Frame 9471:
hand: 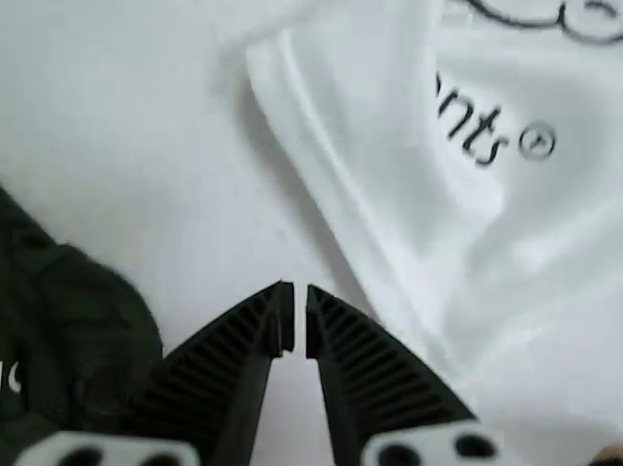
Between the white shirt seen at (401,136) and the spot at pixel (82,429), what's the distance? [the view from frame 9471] Around 201 mm.
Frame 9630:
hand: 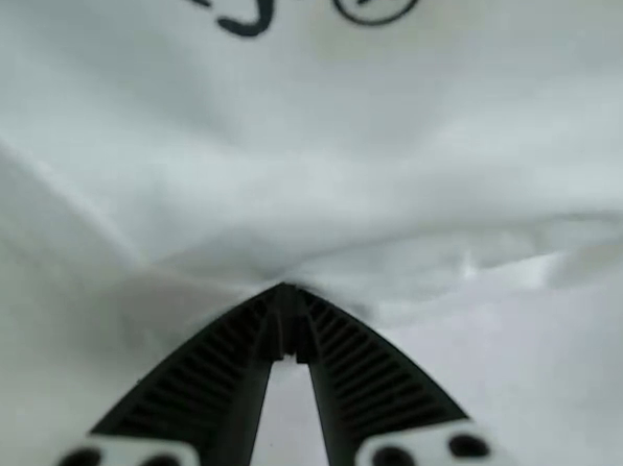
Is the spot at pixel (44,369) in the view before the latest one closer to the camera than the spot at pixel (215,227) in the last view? No.
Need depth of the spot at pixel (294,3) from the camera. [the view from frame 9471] Around 182 mm.
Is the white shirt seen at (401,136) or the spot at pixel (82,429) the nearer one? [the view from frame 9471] The white shirt seen at (401,136).
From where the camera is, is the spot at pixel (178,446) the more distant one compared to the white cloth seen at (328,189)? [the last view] No.
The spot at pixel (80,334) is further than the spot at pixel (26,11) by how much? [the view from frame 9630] Around 36 mm.
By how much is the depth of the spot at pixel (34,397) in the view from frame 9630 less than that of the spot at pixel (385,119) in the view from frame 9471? 57 mm.
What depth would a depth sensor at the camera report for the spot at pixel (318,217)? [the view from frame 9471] Around 209 mm.
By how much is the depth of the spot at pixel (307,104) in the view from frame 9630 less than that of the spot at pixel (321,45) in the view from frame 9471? 85 mm.
